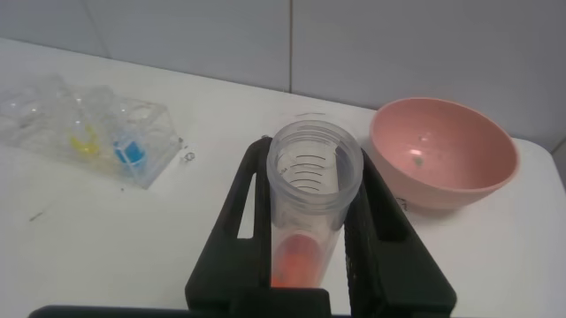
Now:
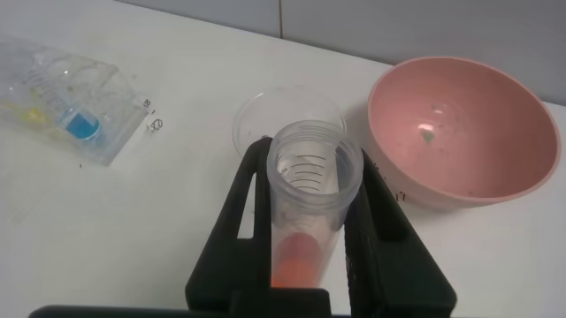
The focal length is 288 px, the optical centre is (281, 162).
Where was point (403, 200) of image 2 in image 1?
[405, 209]
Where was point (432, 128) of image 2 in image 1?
[420, 153]
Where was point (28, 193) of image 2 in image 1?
[74, 212]
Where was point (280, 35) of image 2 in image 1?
[289, 90]
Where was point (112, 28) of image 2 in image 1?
[148, 86]
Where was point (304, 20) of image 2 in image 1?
[310, 78]
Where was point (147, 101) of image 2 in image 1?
[180, 139]
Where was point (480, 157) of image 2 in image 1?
[463, 173]
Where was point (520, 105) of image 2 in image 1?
[485, 129]
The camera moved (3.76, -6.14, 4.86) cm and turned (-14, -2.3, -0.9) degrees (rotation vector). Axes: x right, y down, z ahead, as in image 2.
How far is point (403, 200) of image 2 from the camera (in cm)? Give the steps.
Same point in image 1: (405, 209)
Lens distortion: small
Without the rotation = (405, 209) rotated by (14, 2.3, 0.9) degrees = (417, 140)
Shift in y = 140 - 200 = -60 px
Pixels from centre = 140 - 162 = -22 px
Depth = (focal length * move down - pixels from centre * move ahead) / shift = (288 * (-6.14) - (-22) * 4.86) / (-60) = (-1768.32 - (-106.92)) / (-60) = -1661.4 / (-60) = 27.7 cm
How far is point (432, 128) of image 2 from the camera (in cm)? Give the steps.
Same point in image 1: (420, 153)
Lens distortion: small
Without the rotation = (420, 153) rotated by (14, 2.3, 0.9) degrees = (441, 82)
Shift in y = 82 - 128 = -46 px
Pixels from centre = 82 - 162 = -80 px
Depth = (focal length * move down - pixels from centre * move ahead) / shift = (288 * (-6.14) - (-80) * 4.86) / (-46) = (-1768.32 - (-388.8)) / (-46) = -1379.52 / (-46) = 30.0 cm
